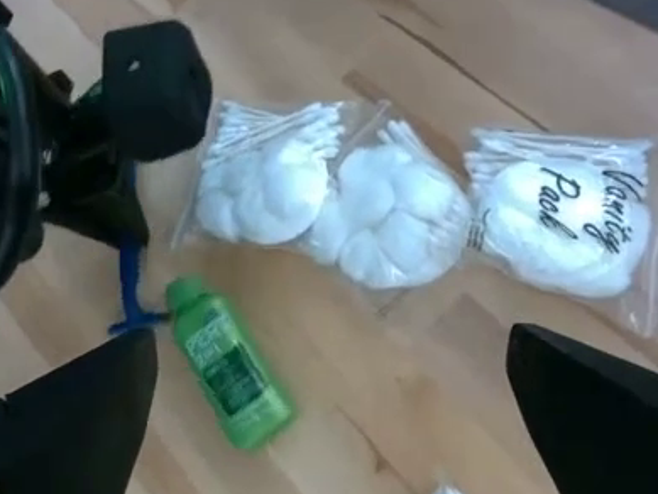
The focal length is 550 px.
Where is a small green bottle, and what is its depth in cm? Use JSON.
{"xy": [241, 386], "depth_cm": 28.1}
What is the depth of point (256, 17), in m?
0.350
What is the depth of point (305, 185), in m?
0.288
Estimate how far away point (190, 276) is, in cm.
32.9
